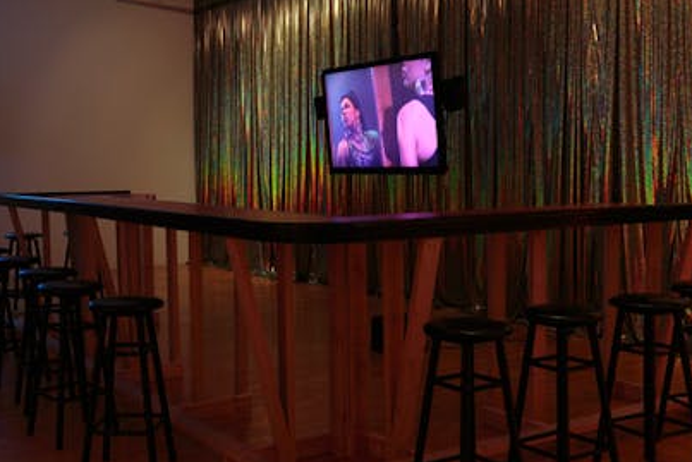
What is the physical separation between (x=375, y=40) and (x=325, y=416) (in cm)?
428

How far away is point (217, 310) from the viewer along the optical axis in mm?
7080

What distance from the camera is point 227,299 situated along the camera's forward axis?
7.59 meters

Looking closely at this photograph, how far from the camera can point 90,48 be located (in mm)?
9568

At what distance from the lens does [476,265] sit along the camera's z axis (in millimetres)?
6617

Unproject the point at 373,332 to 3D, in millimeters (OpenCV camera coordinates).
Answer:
(172, 641, 5591)

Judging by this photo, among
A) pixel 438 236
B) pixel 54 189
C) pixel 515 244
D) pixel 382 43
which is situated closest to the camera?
pixel 438 236

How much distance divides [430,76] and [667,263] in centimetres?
181

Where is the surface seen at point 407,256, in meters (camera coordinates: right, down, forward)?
(0.50, 0.21, 7.13)

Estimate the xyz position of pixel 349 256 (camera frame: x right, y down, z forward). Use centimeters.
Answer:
(1, 10, 331)

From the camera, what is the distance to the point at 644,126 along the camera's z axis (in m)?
5.39

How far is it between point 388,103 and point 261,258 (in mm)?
3902

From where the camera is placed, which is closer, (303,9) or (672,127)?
(672,127)

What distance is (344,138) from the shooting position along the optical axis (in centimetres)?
631

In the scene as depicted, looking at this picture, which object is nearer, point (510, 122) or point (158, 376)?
point (158, 376)

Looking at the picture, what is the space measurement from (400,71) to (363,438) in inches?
112

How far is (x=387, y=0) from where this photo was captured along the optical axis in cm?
740

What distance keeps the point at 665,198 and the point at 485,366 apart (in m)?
1.48

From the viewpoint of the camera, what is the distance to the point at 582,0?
5.74 meters

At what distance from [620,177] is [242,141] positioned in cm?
494

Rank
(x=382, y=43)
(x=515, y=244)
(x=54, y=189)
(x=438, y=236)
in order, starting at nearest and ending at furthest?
(x=438, y=236)
(x=515, y=244)
(x=382, y=43)
(x=54, y=189)

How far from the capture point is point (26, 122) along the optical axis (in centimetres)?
926

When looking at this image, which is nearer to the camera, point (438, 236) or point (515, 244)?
point (438, 236)
